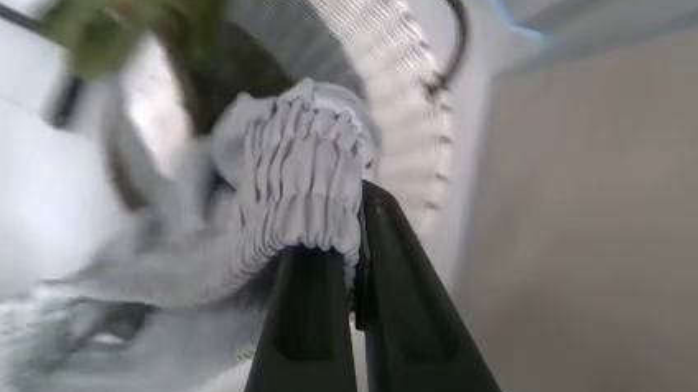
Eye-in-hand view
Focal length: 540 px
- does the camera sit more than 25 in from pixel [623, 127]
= Yes.
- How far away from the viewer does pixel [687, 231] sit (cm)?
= 96.0
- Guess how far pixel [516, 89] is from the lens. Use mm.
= 1376
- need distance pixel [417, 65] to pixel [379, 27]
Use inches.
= 2.9
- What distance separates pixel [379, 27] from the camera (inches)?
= 27.1
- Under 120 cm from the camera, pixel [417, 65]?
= Yes.
